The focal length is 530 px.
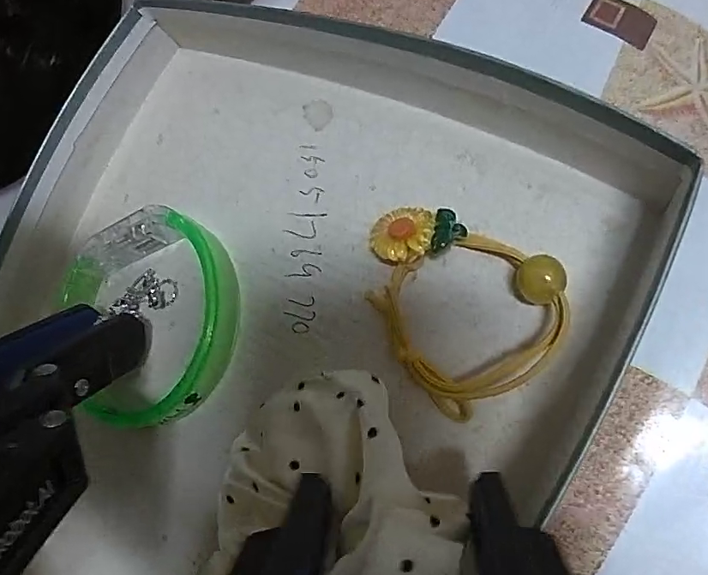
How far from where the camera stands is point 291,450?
0.126 m

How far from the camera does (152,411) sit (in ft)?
0.516

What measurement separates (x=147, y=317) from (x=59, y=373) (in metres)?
0.059

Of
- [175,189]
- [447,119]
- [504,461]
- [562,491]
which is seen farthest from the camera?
[175,189]

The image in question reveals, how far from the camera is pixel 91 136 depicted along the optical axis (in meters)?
0.196

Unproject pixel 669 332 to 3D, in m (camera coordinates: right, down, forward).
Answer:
(0.090, 0.011, 0.131)

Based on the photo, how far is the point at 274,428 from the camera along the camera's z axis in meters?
0.130

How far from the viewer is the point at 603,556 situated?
123mm

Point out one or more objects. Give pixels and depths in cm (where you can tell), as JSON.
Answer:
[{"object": "silver chain", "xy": [146, 292]}, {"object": "cream polka-dot scrunchie", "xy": [377, 545], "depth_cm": 9.6}, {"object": "yellow sunflower hair tie", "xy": [480, 305]}, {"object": "shallow white box", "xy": [660, 219]}, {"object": "green bangle", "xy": [223, 305]}]

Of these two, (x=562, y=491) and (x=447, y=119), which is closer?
(x=562, y=491)

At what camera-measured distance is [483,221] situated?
151 millimetres

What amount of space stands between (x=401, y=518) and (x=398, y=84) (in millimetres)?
130

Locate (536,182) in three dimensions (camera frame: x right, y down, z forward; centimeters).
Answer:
(5.4, -3.2, 15.0)

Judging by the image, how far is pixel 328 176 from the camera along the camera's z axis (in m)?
0.170

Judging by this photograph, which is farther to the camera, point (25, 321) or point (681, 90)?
point (25, 321)

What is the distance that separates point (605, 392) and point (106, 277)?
0.583 ft

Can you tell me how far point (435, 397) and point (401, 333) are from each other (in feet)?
0.066

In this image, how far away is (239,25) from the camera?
0.172 m
